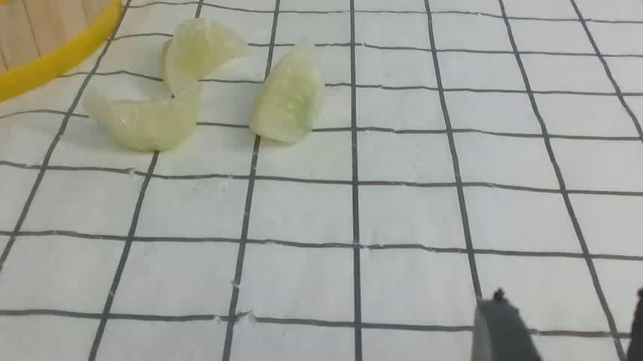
### Please tell me the depth of the spot at [135, 5] as seen from the camera. Measure in inches. Reply in plain English.
The camera is 17.4 in from the spot at [135, 5].

### Please tell me the depth of the spot at [274, 198] as seen from the camera. Measure in inches. Reply in plain English.
The camera is 12.2 in from the spot at [274, 198].

### Please tell me the depth of the spot at [505, 80] as seen from the camera. Measure in inches. Reply in plain English.
The camera is 15.2 in from the spot at [505, 80].

### Please tell me the depth of the spot at [238, 87] as seen from the camera. Measure in inches. Reply in plain English.
The camera is 14.8 in from the spot at [238, 87].

### Please tell me the depth of the spot at [336, 121] as seen from the camera. Measure in inches. Reply in plain English.
The camera is 14.0 in from the spot at [336, 121].

### Please tell me the depth of the spot at [280, 152] as seen from the camera. Measure in inches. Reply in plain English.
The camera is 13.2 in from the spot at [280, 152].

### what is distance of the spot at [586, 283] to the camera
Measure in inches. Reply in plain English.
Maybe 10.9 in.

